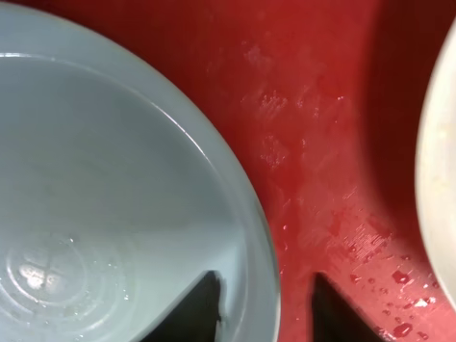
What distance is the mint-blue plate near (72, 193) from the robot's fingertips (millimeters)? Return JSON.
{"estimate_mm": 78}
